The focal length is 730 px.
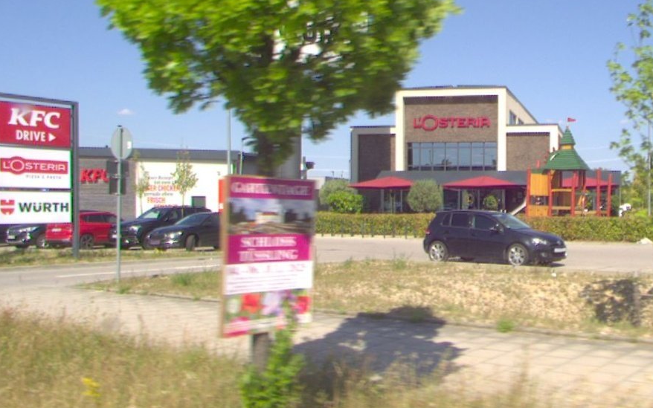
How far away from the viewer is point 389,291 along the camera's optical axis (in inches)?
530

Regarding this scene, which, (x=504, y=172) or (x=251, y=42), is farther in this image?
(x=504, y=172)

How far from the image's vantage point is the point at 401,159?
52.2 meters

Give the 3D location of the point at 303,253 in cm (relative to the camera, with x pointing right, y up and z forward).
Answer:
(-13, -28, 449)

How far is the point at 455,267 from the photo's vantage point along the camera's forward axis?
750 inches

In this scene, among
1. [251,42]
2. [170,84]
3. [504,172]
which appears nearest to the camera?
[251,42]

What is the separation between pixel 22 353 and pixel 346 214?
3332cm

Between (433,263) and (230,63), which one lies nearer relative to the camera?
(230,63)

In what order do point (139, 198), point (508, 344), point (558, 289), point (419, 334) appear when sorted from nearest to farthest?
point (508, 344), point (419, 334), point (558, 289), point (139, 198)

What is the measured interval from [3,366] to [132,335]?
4.29 ft

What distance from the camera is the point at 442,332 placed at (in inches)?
327

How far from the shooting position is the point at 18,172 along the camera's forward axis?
22058mm

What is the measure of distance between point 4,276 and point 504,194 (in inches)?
1324

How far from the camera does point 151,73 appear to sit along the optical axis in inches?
171

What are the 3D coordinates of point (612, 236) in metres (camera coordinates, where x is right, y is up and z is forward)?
(12.00, -1.32, 29.21)

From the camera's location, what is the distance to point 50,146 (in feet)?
74.7

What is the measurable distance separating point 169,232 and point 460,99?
28.4m

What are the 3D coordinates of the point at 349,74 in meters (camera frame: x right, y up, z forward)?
(0.14, 0.68, 4.05)

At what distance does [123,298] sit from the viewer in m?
12.8

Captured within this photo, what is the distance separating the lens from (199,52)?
397 cm

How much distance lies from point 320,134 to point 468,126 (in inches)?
1882

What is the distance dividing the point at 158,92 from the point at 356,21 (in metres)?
1.25

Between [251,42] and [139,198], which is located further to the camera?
[139,198]
